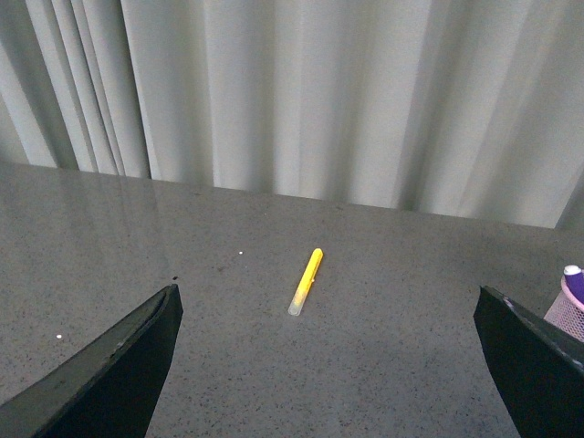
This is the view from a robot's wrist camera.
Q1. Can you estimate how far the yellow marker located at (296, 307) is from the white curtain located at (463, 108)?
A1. 421 millimetres

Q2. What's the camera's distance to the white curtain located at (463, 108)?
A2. 589 millimetres

